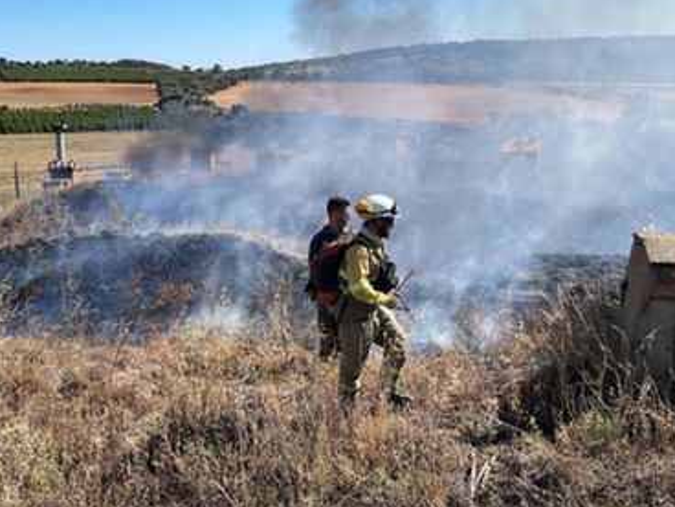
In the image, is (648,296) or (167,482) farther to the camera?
(648,296)

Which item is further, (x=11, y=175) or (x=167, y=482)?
(x=11, y=175)

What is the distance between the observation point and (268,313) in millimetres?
7304

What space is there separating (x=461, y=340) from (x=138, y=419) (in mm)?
3097

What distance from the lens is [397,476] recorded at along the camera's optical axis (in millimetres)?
3932

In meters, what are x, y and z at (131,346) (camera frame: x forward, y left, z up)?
(6.33, 1.64, -0.74)

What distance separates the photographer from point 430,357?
6.22 m

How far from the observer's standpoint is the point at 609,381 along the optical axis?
16.4ft

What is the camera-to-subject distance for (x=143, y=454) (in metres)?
4.13

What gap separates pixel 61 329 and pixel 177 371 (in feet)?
8.04

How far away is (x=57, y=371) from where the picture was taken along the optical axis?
5176 mm

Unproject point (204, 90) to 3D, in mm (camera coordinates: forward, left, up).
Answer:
(27898, 4665, 5689)

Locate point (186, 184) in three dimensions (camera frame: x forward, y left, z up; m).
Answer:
(15.95, 3.03, 1.38)

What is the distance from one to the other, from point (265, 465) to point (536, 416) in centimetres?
172

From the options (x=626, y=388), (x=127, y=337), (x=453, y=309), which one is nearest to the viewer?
(x=626, y=388)

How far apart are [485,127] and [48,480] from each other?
780 inches

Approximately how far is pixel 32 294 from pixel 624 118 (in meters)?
24.6

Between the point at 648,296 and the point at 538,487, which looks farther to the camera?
the point at 648,296

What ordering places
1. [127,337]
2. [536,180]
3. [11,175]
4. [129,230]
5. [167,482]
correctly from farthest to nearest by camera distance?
[11,175] > [536,180] > [129,230] > [127,337] > [167,482]

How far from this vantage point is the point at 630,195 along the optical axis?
19.0 meters

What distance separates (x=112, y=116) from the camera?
49.3 m

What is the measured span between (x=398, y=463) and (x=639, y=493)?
42.5 inches

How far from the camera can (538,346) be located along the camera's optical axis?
5.57 meters
